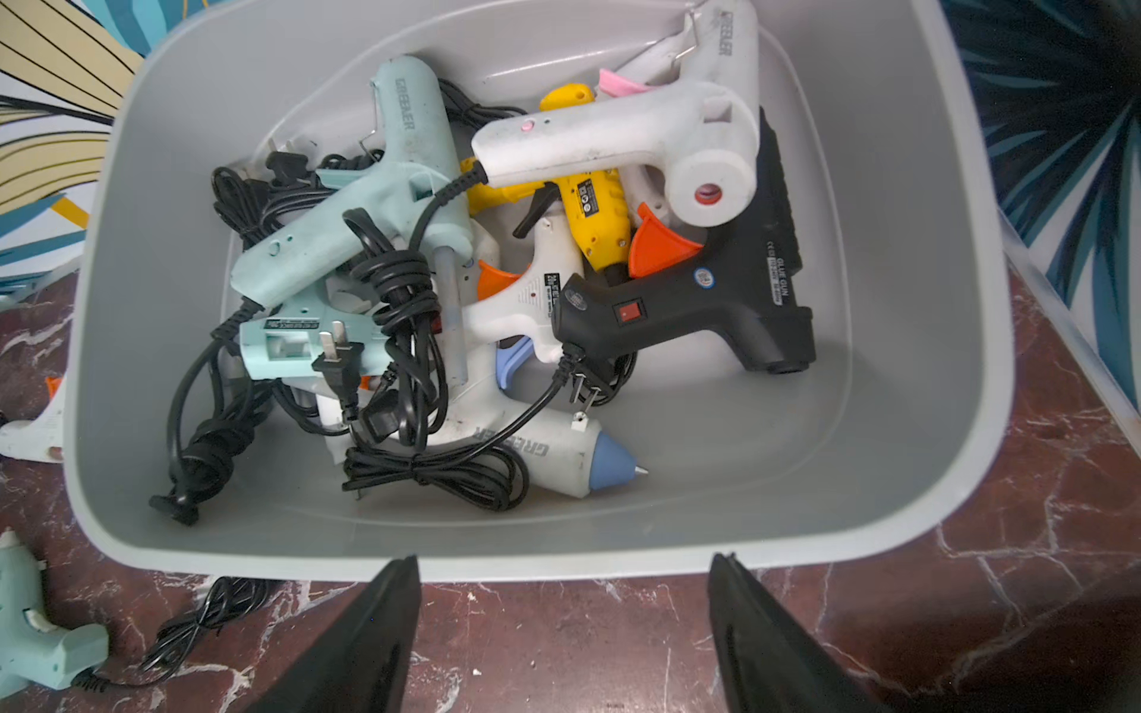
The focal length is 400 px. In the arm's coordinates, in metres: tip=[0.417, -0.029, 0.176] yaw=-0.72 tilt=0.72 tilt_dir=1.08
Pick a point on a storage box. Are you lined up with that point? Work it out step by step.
Storage box: pixel (810, 466)
Where the gripper would land if lowered vertically: (604, 517)
Offset right in the image ≈ 0.104 m
Offset up in the image ≈ 0.022 m
Image right, in the arm's axes = (cos(yaw), sin(yaw)) = (cos(-0.72), sin(-0.72)) = (0.752, -0.659)
Image up, in the arm's axes = (-sin(yaw), cos(yaw)) = (0.659, 0.752)
Move = offset right * image right + offset up * image up = 0.104 * (0.752, -0.659) + 0.022 * (0.659, 0.752) = (0.093, -0.052) m
Target = tip + move = (0.417, -0.029) + (0.093, -0.052) = (0.510, -0.081) m
Length of the move = sqrt(0.093^2 + (-0.052)^2) = 0.107 m
Lined up (within 0.02 m)? 0.107 >= 0.02, so no
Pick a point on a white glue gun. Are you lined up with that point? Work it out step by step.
White glue gun: pixel (687, 127)
Where the gripper would land if lowered vertically: (604, 517)
Offset right in the image ≈ 0.045 m
Offset up in the image ≈ 0.167 m
Image right, in the arm's axes = (cos(yaw), sin(yaw)) = (cos(-0.72), sin(-0.72)) = (0.752, -0.659)
Image up, in the arm's axes = (-sin(yaw), cos(yaw)) = (0.659, 0.752)
Move = offset right * image right + offset up * image up = 0.045 * (0.752, -0.659) + 0.167 * (0.659, 0.752) = (0.144, 0.096) m
Target = tip + move = (0.417, -0.029) + (0.144, 0.096) = (0.561, 0.067) m
Length of the move = sqrt(0.144^2 + 0.096^2) = 0.173 m
Lined up (within 0.02 m)? 0.173 >= 0.02, so no
